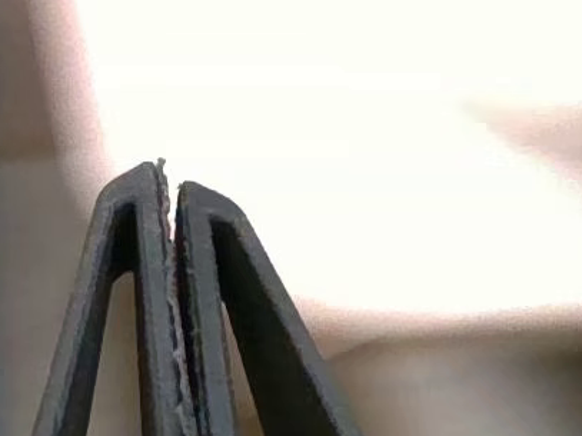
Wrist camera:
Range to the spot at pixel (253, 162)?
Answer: 0.572 meters
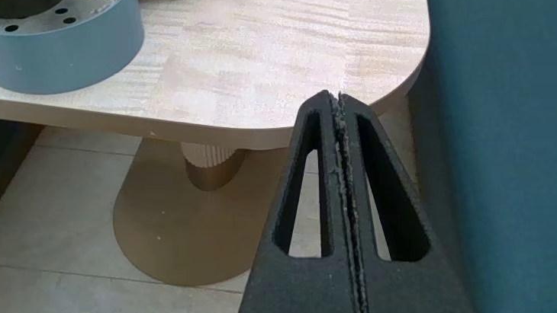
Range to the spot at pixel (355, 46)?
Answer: 0.380 meters
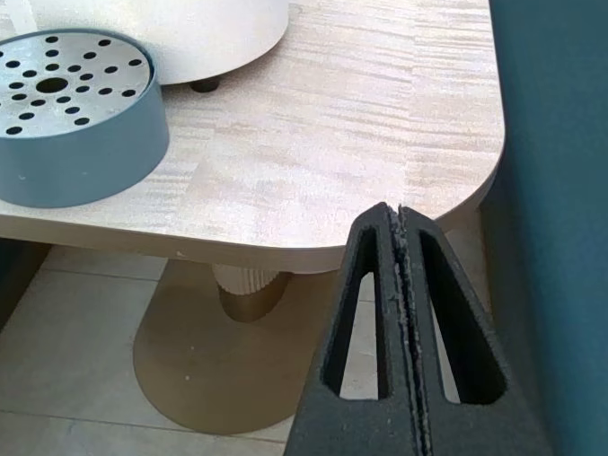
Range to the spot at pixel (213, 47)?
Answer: 0.408 meters
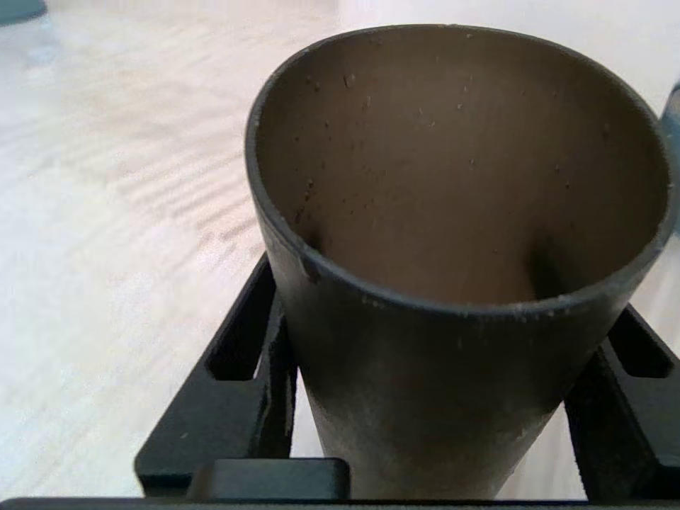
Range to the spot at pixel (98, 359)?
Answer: 0.217 meters
